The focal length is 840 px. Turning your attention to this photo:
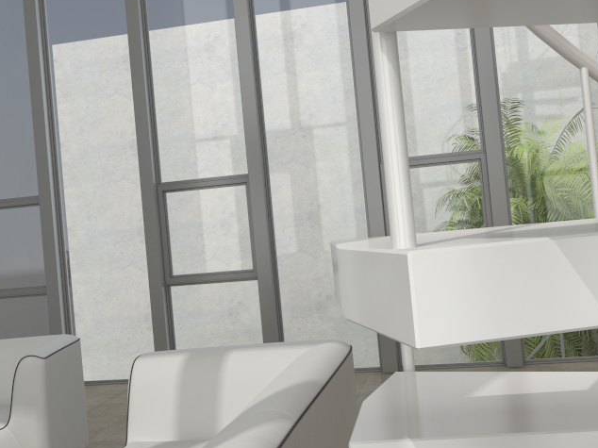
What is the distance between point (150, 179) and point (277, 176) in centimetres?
104

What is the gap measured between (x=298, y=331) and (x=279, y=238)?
755mm

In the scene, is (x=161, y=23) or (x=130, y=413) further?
(x=161, y=23)

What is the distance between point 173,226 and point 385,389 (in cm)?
589

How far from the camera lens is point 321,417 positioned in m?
2.63

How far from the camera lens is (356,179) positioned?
21.5 ft

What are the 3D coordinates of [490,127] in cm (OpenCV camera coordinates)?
(142, -72, 626)

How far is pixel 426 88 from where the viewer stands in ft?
21.2

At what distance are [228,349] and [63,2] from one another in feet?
14.9

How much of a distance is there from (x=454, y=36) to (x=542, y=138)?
102cm

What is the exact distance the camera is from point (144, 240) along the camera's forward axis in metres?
6.90

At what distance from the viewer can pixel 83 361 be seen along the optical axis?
23.0 ft

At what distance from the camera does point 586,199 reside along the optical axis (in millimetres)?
6259

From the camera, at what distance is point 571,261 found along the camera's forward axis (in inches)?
20.9

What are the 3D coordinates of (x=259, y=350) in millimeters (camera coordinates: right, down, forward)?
(-163, 522, 3473)

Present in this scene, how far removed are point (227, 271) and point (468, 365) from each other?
2008 millimetres

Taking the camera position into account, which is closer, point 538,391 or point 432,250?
point 432,250

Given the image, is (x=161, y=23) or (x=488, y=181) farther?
(x=161, y=23)

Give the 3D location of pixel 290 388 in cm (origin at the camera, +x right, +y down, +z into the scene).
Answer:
(-3, 50, 257)

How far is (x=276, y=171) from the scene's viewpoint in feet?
21.9

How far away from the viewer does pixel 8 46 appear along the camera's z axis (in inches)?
279

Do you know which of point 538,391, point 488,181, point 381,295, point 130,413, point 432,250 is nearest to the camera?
point 432,250

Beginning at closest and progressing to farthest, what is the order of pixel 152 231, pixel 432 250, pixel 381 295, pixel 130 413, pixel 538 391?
pixel 432 250
pixel 381 295
pixel 538 391
pixel 130 413
pixel 152 231
